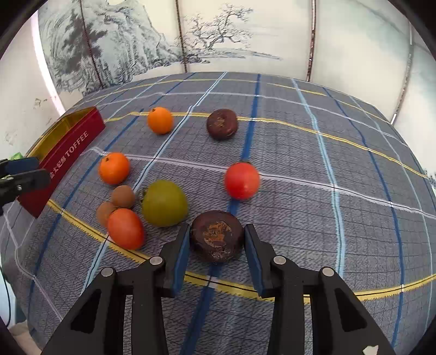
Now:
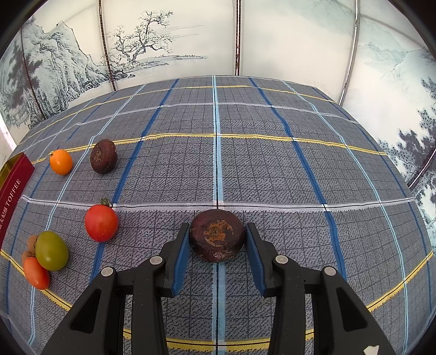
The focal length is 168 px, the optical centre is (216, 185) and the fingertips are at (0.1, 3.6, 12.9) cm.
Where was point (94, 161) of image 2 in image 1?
[213, 126]
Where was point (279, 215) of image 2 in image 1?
[367, 202]
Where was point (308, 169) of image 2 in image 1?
[380, 174]
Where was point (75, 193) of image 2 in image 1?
[183, 152]
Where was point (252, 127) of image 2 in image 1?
[340, 132]
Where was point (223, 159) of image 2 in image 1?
[327, 152]
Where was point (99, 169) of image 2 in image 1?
[219, 134]
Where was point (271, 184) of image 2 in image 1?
[361, 179]
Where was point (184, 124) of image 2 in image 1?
[288, 116]
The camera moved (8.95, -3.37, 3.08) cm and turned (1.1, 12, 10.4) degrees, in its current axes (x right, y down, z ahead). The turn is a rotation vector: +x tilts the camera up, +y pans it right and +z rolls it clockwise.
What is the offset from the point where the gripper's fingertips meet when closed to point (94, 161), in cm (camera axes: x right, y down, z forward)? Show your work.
In image 1: (213, 126)
Lens distortion: too large to triangulate
Depth ≈ 15.8 cm
Right of the camera ≈ -14.5 cm
Down from the camera ≈ -2.9 cm
Offset = (right, down, depth) − fingertips = (-14.5, -2.9, 15.8) − (0.1, 3.6, 12.9) = (-14.6, -6.5, 2.9) cm
Between the fingers? no
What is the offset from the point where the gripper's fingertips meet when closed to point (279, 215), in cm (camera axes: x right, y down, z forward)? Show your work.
In image 1: (367, 202)
Lens distortion: too large to triangulate
Depth ≈ 13.6 cm
Right of the camera ≈ 5.4 cm
Down from the camera ≈ 2.6 cm
Offset = (right, down, depth) − fingertips = (5.4, 2.6, 13.6) − (0.1, 3.6, 12.9) = (5.3, -1.0, 0.7) cm
Between the fingers? no
